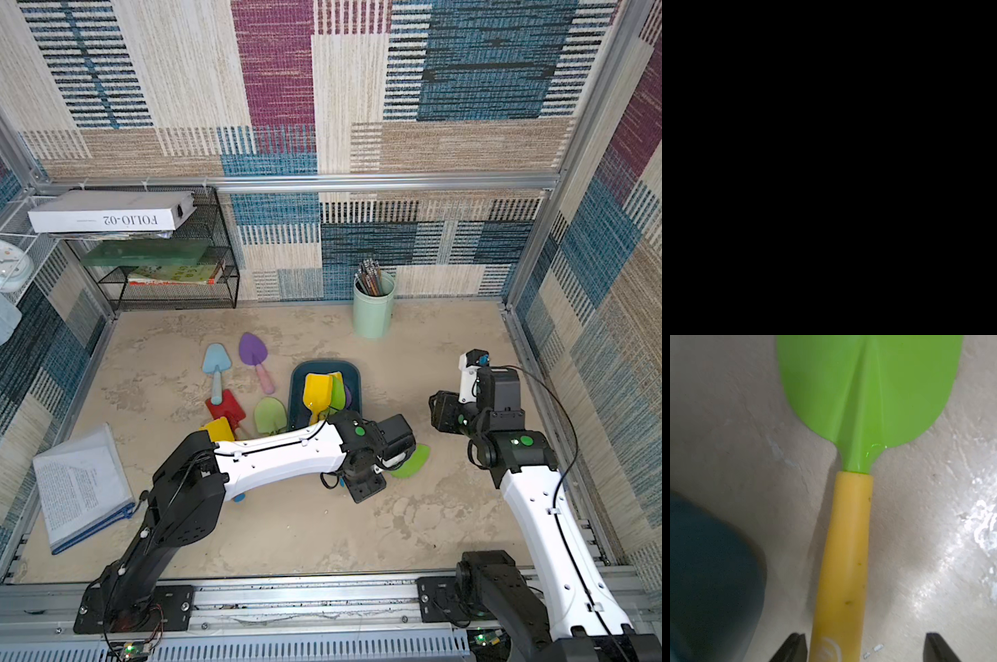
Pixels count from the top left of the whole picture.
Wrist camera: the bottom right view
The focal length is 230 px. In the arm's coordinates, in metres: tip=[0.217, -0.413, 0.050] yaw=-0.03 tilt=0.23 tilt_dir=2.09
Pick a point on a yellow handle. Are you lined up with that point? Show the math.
Yellow handle: at (843, 581)
Where the gripper would land: (867, 633)
Error right in the picture ≈ -0.011 m
Error up in the picture ≈ 0.024 m
Picture right, in the arm's axes = (cos(yaw), sin(yaw)) = (cos(-0.03), sin(-0.03)) = (1.000, -0.030)
Picture up, in the arm's axes = (-sin(yaw), cos(yaw)) = (0.030, 1.000)
Move = error right * picture right + error up * picture up = -0.011 * (1.000, -0.030) + 0.024 * (0.030, 1.000) = (-0.010, 0.024) m
New position = tip + move = (0.217, -0.413) + (-0.010, 0.024) = (0.207, -0.389) m
Distance to move = sqrt((-0.010)^2 + 0.024^2) = 0.026 m
Lined up (within 0.02 m)? 0.026 >= 0.02, so no
